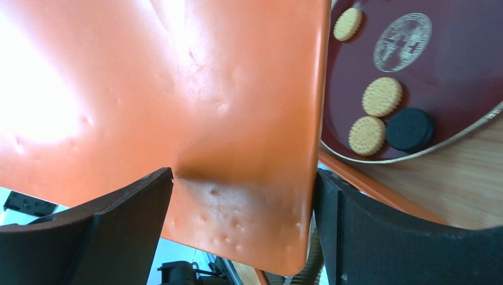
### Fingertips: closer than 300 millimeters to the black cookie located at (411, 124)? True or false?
true

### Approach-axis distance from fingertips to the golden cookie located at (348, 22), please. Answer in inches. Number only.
11.9

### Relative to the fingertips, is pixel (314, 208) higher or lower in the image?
lower

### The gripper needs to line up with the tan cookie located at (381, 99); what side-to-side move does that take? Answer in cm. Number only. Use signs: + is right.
+15.9

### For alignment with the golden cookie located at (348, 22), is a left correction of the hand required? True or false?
false

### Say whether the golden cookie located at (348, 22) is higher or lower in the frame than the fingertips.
higher

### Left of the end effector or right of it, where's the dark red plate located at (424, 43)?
right

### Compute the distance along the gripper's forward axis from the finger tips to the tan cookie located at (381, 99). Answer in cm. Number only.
14.6

